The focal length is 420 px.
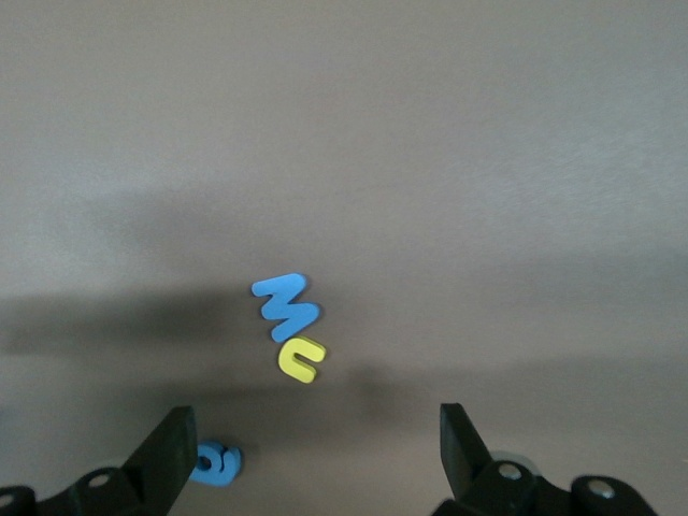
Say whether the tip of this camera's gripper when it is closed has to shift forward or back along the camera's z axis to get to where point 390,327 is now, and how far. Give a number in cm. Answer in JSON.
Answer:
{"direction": "forward", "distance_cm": 8.4}

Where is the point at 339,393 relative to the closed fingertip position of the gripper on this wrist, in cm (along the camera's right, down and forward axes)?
(0.6, 2.2, 8.9)

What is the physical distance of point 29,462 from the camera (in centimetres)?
27.8

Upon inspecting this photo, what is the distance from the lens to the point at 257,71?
253mm

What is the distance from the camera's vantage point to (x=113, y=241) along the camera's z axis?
26.7 cm

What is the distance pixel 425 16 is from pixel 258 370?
234 mm

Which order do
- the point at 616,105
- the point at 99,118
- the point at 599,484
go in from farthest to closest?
1. the point at 99,118
2. the point at 616,105
3. the point at 599,484

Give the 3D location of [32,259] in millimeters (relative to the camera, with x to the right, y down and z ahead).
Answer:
(-208, 0, 274)

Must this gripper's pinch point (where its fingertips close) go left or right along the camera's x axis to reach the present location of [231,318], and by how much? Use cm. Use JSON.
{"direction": "left", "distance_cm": 6.1}

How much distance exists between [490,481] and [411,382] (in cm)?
14.7

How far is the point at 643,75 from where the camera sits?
228 millimetres

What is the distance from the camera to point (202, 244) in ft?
0.853

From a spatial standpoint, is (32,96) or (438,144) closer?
(438,144)

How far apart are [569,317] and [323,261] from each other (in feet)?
0.478

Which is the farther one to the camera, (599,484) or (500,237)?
(500,237)

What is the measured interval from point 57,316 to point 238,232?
0.137m

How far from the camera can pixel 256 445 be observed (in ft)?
0.853

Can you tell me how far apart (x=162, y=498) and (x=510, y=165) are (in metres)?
0.226

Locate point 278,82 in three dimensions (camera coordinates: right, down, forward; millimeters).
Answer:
(-41, -108, 252)

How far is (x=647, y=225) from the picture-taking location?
0.756 ft

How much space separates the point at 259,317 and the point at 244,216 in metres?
0.063

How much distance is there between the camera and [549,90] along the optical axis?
23.4cm

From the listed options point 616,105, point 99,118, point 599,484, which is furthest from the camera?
point 99,118

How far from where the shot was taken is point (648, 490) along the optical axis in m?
0.234

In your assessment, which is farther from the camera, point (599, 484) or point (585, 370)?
point (585, 370)

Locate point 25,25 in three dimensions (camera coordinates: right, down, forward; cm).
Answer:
(-20.9, -15.3, 26.9)

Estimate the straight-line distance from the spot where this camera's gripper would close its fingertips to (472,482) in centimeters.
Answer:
6.9
